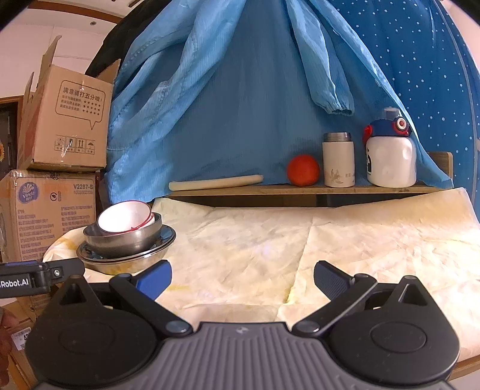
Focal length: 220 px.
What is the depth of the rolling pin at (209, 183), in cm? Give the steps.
True size: about 24.2 cm
Endpoints: (168, 187), (263, 179)
Size in the image = sqrt((263 - 168)^2 + (187 - 179)^2) = 95 px
Distance = focal length * true size / size in the image = 220 * 24.2 / 95 = 56.0 cm
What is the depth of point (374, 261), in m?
0.239
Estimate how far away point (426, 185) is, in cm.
34.9
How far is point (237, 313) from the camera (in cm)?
16.3
